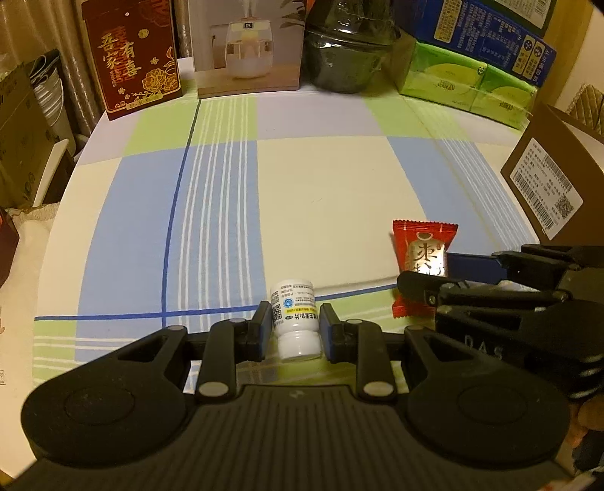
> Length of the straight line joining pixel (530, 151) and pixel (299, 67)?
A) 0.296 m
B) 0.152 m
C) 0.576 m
A
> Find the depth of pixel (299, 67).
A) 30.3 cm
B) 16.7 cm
A
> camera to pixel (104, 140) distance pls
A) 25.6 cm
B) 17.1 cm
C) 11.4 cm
A
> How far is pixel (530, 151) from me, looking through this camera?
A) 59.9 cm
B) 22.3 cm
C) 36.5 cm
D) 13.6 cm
B
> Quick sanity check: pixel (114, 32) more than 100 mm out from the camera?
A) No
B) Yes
B
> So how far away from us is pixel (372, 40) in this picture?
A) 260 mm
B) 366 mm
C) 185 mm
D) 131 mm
A
